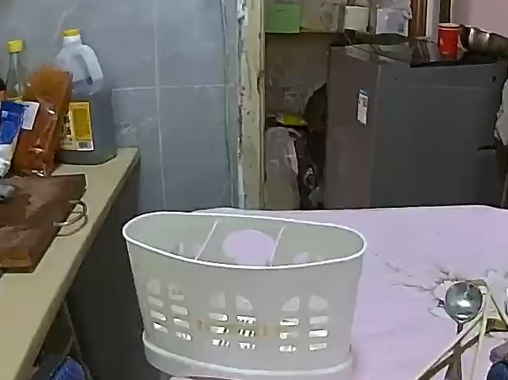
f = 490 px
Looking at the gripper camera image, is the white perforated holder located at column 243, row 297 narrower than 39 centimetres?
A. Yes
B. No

A. Yes

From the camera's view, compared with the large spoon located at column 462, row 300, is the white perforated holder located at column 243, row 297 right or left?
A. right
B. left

B. left

